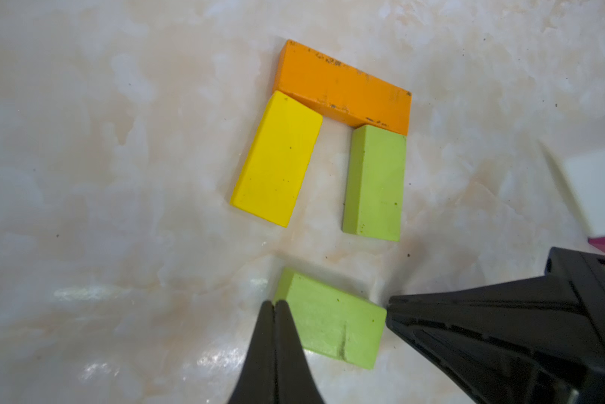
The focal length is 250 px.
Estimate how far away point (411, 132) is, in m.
0.174
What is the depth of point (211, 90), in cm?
13.5
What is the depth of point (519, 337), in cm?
10.5
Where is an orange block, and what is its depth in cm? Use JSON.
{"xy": [344, 86], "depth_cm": 14.4}
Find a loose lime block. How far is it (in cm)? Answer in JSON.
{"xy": [332, 320], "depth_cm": 12.7}
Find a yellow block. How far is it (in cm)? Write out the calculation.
Position in the image: (277, 160)
Edges: (257, 216), (301, 103)
Apparent size = sqrt((301 - 257)^2 + (216 - 103)^2) = 121 px
Physical size ≈ 6.0 cm
Depth = focal length * physical size / apparent size = 250 * 6.0 / 121 = 12.4 cm
